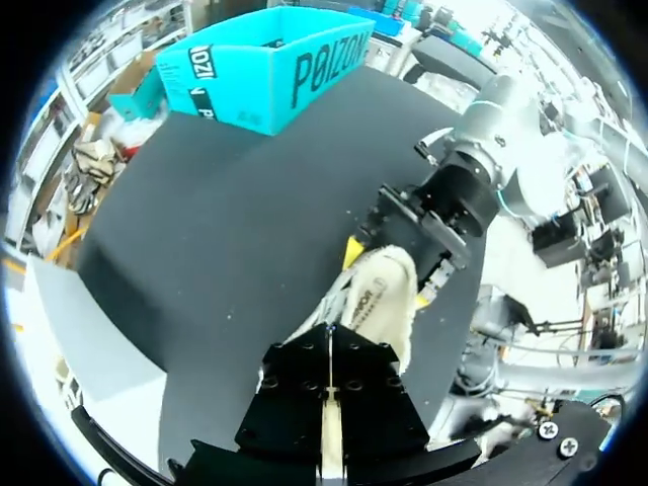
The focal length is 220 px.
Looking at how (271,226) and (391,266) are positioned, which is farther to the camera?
(271,226)

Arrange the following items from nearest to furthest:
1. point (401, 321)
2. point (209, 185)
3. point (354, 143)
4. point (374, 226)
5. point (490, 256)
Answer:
point (401, 321), point (374, 226), point (209, 185), point (354, 143), point (490, 256)

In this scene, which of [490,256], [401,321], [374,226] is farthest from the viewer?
[490,256]

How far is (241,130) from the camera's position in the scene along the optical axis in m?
0.294

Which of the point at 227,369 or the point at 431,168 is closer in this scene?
the point at 227,369

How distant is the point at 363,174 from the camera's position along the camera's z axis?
31.0 cm

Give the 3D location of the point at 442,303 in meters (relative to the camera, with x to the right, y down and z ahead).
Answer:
(0.167, 0.080, 0.276)

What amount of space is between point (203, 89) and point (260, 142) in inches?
5.58

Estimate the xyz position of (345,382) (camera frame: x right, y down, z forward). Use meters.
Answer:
(0.006, 0.049, 0.068)

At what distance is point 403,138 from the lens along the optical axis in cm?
36.0

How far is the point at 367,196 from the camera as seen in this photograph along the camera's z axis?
29.9 cm

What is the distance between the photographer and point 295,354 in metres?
0.082

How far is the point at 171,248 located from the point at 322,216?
0.208 meters

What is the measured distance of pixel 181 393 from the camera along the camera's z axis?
0.173 meters

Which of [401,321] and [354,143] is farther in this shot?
[354,143]

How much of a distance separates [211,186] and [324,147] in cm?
18.2

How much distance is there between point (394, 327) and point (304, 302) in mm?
105

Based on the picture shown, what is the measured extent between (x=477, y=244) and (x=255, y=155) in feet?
1.328

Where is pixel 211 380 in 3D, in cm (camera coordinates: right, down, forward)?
(-14.0, 15.6, 19.0)

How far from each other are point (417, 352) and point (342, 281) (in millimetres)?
154

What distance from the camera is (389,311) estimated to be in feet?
0.714

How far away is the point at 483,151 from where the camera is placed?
6.42 inches

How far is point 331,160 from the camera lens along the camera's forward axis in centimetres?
30.7
